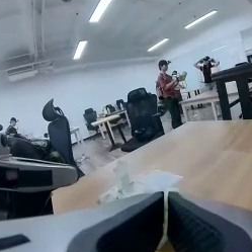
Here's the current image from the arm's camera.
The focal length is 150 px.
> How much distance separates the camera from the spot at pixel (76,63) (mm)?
5437 mm.
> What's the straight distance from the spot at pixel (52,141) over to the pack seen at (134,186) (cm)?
138.9 cm.
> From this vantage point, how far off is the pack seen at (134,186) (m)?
0.282 m.
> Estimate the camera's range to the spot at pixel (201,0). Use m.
3.419 m.
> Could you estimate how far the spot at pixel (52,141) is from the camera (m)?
1.467 m.
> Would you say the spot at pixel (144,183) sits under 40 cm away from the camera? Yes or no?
Yes.
